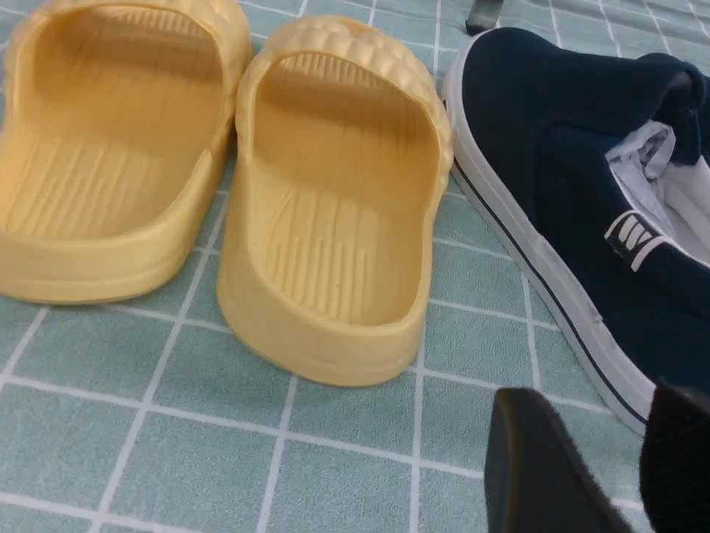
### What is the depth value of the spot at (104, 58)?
13.5 inches

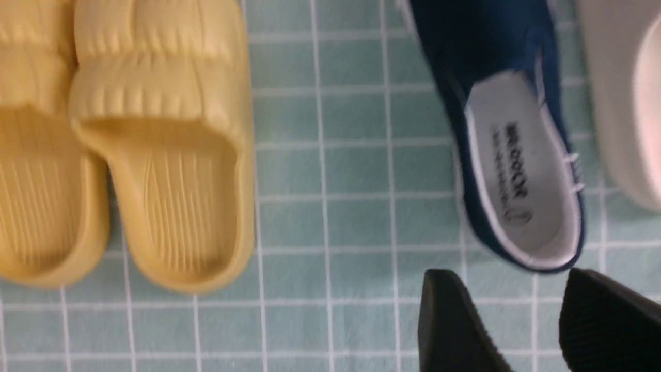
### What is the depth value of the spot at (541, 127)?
11.3 inches

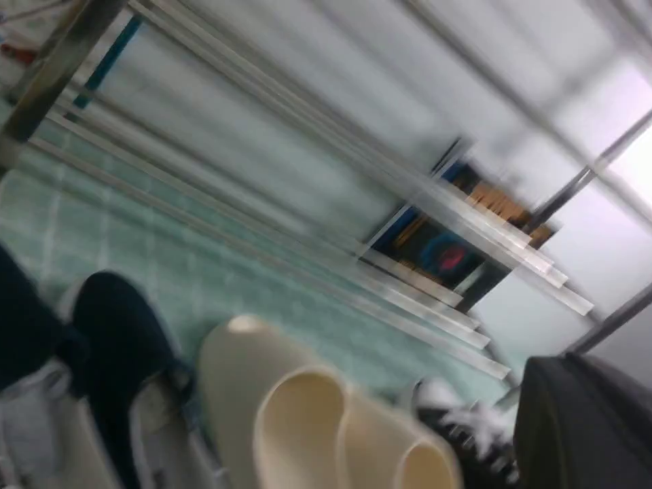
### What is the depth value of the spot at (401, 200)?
33.6 inches

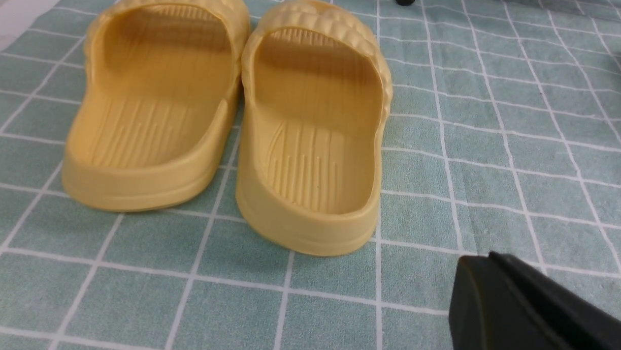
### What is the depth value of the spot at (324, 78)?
13.7 inches

